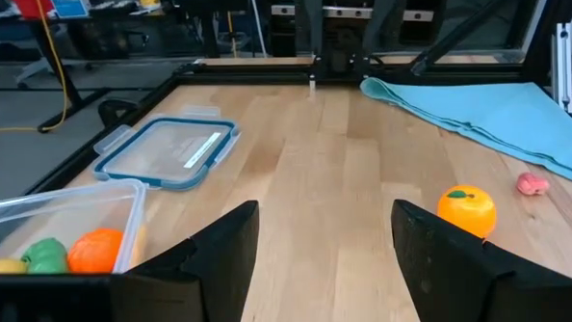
point (417,167) depth value: 409 millimeters
distance from camera to point (513,164): 394 millimeters
distance from camera to point (341,241): 323 millimeters
point (296,113) distance from point (240,303): 491 millimeters
closest to lens, point (286,282) or point (296,113): point (286,282)
point (240,303) depth: 86 millimeters
point (129,40) range from camera: 3557 millimeters
point (417,167) to point (286,282) dist: 236 millimeters
